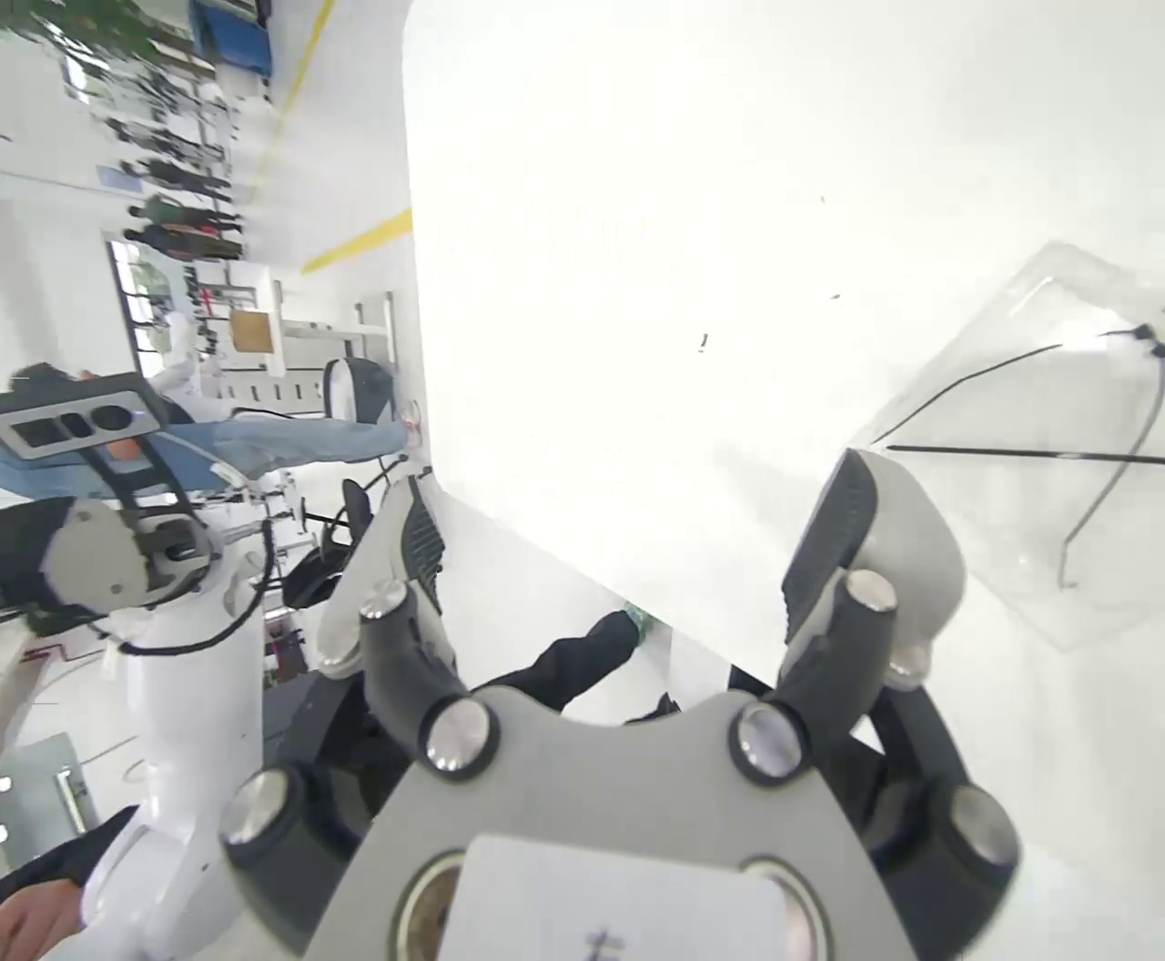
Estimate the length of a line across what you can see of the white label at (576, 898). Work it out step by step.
Actual size ≈ 3.5 cm
Edges: (455, 898), (782, 898)
Apparent size = 782 − 455 = 327 px
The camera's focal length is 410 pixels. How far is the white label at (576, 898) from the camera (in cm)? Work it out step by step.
Distance = focal length × actual size ÷ apparent size = 410 × 3.5 ÷ 327 = 4.4 cm
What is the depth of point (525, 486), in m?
0.43
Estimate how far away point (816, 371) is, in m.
0.21
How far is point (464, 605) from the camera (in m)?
2.49
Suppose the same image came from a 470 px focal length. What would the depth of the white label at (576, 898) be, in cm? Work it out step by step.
Distance = focal length × actual size ÷ apparent size = 470 × 3.5 ÷ 327 = 5.0 cm
